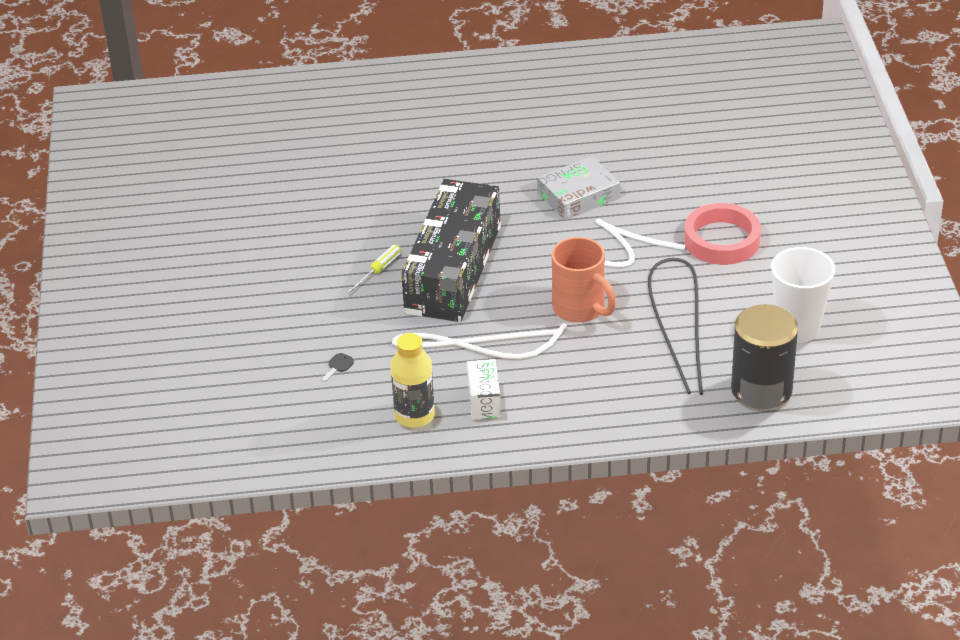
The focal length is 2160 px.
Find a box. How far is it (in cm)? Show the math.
Location: (483, 389)
Opposite edges: (481, 360), (486, 418)
Apparent size = √((486 - 481)² + (418 - 360)²) = 58 px
Physical size ≈ 7.1 cm
Depth = focal length × physical size / apparent size = 2160 × 7.1 / 58 = 264.4 cm
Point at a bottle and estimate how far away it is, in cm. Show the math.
Location: (412, 382)
Opposite edges: (392, 381), (432, 379)
Apparent size = √((432 - 392)² + (381 - 379)²) = 40 px
Physical size ≈ 4.7 cm
Depth = focal length × physical size / apparent size = 2160 × 4.7 / 40 = 253.8 cm
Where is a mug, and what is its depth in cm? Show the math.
Location: (580, 280)
Opposite edges: (584, 237), (584, 321)
Apparent size = 321 - 237 = 84 px
Physical size ≈ 10.5 cm
Depth = focal length × physical size / apparent size = 2160 × 10.5 / 84 = 270.0 cm
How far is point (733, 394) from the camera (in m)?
2.601
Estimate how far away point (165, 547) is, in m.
3.581
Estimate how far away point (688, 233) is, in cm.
280.3
